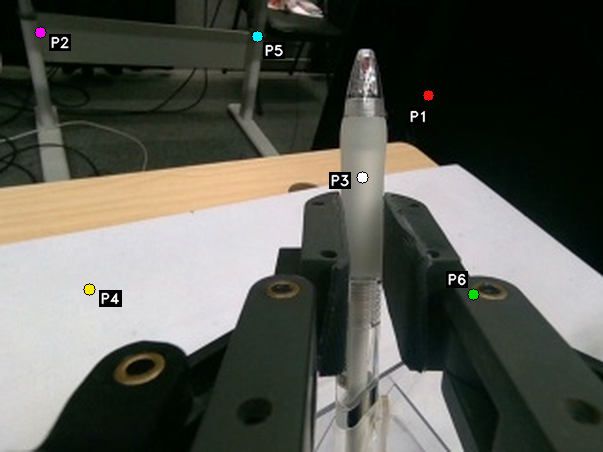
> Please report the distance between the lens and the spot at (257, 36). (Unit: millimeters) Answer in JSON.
{"result_mm": 1621}
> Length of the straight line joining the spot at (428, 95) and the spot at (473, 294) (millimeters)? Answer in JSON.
{"result_mm": 1155}
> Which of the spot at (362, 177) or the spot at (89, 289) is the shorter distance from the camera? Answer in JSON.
{"result": "spot at (362, 177)"}
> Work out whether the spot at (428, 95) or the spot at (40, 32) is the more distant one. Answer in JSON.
{"result": "spot at (40, 32)"}
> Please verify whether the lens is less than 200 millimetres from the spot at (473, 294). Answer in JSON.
{"result": true}
